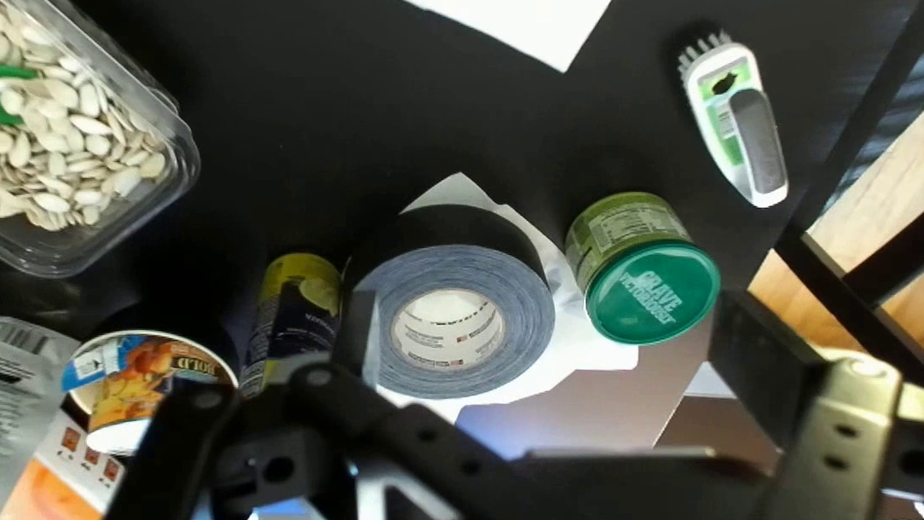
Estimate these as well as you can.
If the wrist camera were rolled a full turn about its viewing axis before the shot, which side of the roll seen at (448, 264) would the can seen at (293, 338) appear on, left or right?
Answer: left
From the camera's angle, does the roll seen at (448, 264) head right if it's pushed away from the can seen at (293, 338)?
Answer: yes
